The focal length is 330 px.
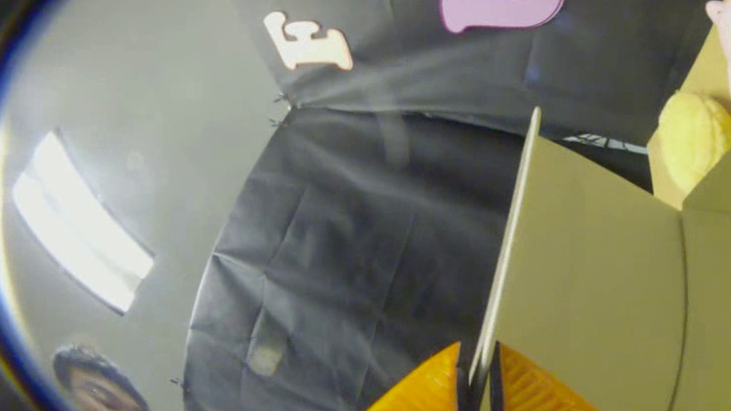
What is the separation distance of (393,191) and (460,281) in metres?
0.376

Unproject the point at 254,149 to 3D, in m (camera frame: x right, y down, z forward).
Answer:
(-0.564, -0.306, 1.536)

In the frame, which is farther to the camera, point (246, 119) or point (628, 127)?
point (246, 119)

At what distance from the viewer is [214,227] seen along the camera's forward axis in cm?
135.5

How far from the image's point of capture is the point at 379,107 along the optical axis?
1205 mm

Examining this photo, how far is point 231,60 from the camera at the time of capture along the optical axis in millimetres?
1316

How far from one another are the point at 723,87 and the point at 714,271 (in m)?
0.415

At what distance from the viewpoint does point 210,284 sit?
108.9cm

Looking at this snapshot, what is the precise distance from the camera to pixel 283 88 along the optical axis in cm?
141.0

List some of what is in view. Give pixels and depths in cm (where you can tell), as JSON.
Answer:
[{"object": "bright light panel", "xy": [81, 217]}, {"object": "round fuzzy yellow plush toy", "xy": [694, 139], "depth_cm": 26.0}]

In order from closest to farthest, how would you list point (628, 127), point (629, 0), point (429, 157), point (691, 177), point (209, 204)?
point (691, 177) < point (629, 0) < point (628, 127) < point (429, 157) < point (209, 204)

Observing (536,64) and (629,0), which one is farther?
(536,64)

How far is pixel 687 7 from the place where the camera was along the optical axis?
28.8 centimetres

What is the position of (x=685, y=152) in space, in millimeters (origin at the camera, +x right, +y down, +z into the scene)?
(426, -95, 283)

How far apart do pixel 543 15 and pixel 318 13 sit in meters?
0.697

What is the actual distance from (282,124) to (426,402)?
1.478 meters

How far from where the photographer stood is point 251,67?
1.390 metres

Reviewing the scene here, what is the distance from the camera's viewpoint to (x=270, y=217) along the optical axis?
112.1 centimetres
